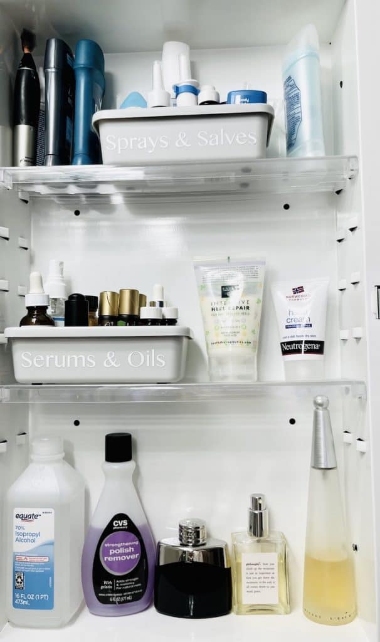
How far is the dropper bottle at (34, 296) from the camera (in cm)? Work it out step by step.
Opposite edges: (36, 272), (37, 326)
Physical size ≈ 6.4 cm
Size in the image = √((37 - 36)² + (326 - 272)²) = 54 px
Focal length ≈ 550 px
Distance from the camera = focal length × physical size / size in the image = 550 × 6.4 / 54 = 65.2 cm
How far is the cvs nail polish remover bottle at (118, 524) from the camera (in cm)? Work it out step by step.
Opposite edges: (118, 432), (118, 616)
Physical size ≈ 22.5 cm
Size in the image = 616 - 432 = 184 px
Distance from the camera = focal length × physical size / size in the image = 550 × 22.5 / 184 = 67.3 cm
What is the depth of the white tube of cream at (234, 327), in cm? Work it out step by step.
Opposite edges: (230, 258), (230, 382)
Physical size ≈ 15.5 cm
Size in the image = 382 - 258 = 124 px
Distance from the camera = focal length × physical size / size in the image = 550 × 15.5 / 124 = 68.8 cm
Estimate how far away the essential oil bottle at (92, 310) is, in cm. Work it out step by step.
Opposite edges: (91, 295), (91, 326)
Physical size ≈ 4.0 cm
Size in the image = 326 - 295 = 31 px
Distance from the camera = focal length × physical size / size in the image = 550 × 4.0 / 31 = 71.0 cm
